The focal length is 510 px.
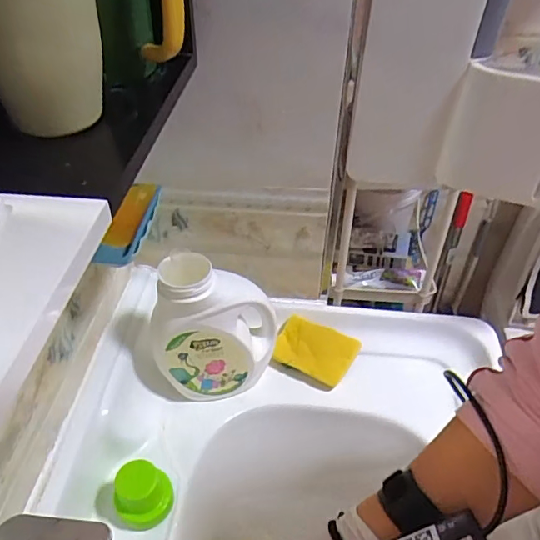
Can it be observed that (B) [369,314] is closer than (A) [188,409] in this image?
No

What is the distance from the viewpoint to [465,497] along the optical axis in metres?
0.386

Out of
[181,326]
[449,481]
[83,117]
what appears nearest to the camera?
[83,117]

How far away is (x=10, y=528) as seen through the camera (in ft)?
1.008

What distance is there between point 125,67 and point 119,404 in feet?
1.118

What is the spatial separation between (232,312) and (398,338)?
250 mm

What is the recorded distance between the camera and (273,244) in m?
0.636

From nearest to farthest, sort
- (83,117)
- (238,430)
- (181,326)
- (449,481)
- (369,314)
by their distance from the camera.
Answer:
(83,117), (449,481), (181,326), (238,430), (369,314)

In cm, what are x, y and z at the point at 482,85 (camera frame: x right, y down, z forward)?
(19.5, -16.7, 50.2)

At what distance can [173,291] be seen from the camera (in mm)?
497

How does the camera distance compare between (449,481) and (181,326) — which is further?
(181,326)

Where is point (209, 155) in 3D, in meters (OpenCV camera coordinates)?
(-0.070, -0.127, 0.592)

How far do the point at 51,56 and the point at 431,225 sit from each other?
3.818 ft

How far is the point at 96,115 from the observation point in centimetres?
35.4

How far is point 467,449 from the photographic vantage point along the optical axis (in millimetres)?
399

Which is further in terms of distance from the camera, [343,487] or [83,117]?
[343,487]

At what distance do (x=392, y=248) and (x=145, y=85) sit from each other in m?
0.770

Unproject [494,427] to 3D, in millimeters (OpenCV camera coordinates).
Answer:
(174, 124, 393)

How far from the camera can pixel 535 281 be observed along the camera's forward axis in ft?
3.635

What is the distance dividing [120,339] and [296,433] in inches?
9.61

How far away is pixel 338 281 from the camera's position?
104.0cm

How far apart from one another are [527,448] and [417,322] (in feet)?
0.979

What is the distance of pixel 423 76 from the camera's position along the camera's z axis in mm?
525
